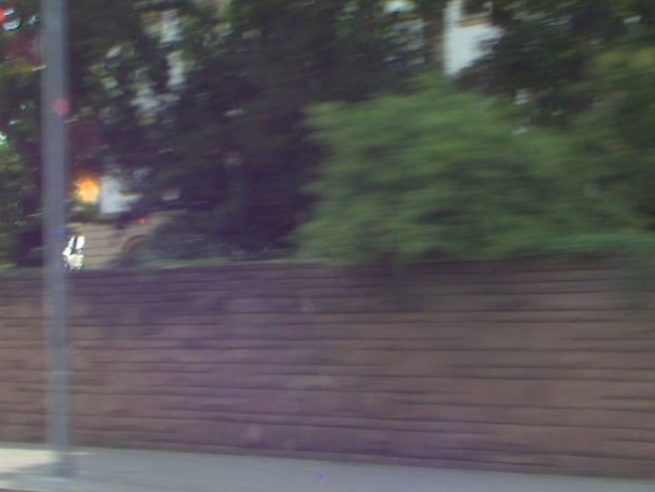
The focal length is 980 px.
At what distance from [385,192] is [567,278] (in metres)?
2.40

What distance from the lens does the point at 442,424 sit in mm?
11192

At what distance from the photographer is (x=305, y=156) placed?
1463 centimetres

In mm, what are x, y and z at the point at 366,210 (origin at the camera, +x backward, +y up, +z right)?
(-11379, 376, 427)

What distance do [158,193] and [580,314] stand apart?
5785mm

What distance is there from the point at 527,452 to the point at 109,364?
5.68 m

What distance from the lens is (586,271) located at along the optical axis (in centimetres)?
1070

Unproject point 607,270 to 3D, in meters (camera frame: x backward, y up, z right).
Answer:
(-10.60, -0.26, 2.87)

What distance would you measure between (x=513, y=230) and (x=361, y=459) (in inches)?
120

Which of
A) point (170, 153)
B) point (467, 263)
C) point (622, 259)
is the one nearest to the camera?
point (622, 259)

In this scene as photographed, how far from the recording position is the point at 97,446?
43.1 feet

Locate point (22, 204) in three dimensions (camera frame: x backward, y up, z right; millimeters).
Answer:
(-16784, 708, -5300)

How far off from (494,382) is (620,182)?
16.9 ft

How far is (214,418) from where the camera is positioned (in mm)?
12416

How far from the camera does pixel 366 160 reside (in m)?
11.8

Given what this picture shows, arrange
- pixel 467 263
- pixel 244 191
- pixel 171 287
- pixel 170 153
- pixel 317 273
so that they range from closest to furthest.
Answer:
pixel 467 263
pixel 317 273
pixel 171 287
pixel 244 191
pixel 170 153

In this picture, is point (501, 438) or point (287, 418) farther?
point (287, 418)

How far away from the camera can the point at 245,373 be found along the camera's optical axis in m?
12.2

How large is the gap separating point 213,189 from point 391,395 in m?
4.65

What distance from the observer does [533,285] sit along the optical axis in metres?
10.9

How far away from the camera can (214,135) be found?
1489cm

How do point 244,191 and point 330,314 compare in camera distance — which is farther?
point 244,191

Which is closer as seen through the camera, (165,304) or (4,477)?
(4,477)
